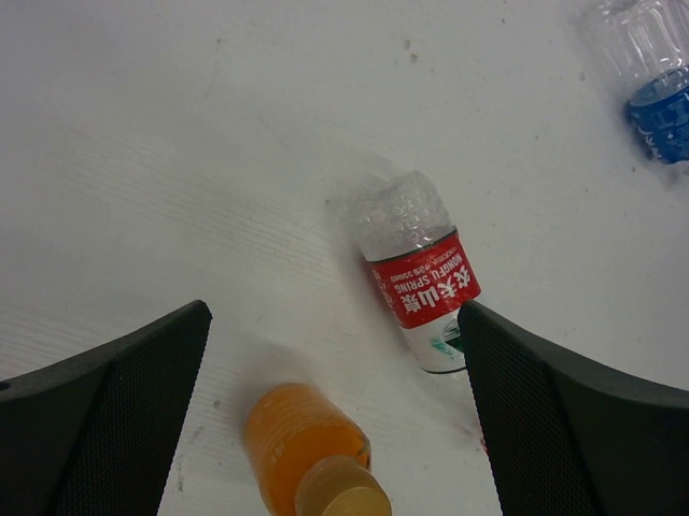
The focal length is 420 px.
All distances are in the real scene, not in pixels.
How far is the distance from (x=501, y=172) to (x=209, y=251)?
243 mm

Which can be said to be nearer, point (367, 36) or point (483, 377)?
point (483, 377)

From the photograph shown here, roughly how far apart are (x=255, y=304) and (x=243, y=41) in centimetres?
17.4

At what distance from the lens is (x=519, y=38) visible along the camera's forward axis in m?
0.358

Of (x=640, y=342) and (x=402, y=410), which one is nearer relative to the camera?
(x=402, y=410)

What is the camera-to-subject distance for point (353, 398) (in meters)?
0.307

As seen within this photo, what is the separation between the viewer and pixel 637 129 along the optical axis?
415 millimetres

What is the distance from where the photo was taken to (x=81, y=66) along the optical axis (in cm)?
24.0

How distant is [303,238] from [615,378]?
23.1 cm

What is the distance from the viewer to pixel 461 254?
0.271m

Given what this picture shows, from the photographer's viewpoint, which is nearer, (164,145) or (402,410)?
(164,145)

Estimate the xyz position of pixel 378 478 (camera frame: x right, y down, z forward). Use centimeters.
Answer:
(2.0, 16.5, 31.7)

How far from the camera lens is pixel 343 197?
0.302 metres

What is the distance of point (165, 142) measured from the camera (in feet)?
0.844

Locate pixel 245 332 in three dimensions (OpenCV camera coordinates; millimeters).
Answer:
(-70, 47, 278)

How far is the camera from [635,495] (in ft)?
0.199

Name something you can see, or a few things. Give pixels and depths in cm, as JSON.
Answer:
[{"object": "short orange bottle", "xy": [307, 441], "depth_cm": 21.4}, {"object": "red-labelled bottle", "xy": [420, 274], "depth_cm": 26.0}]

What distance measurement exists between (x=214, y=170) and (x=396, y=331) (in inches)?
6.82
